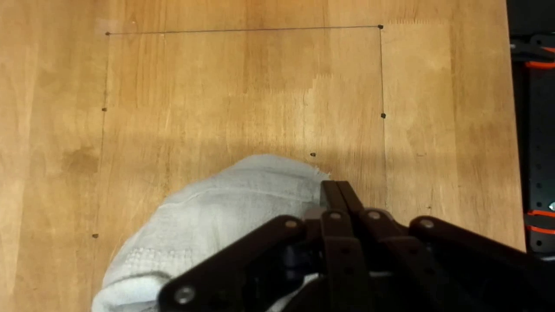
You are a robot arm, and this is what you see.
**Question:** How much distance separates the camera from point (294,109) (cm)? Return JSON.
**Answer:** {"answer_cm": 34.6}

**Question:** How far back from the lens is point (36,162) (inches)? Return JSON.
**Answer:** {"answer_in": 13.4}

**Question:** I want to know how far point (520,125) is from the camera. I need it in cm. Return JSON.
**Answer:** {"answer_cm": 45.3}

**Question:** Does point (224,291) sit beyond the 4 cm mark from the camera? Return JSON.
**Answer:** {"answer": true}

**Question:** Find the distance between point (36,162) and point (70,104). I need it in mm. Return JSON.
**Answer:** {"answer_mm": 71}

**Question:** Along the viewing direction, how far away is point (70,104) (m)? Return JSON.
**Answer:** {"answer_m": 0.346}

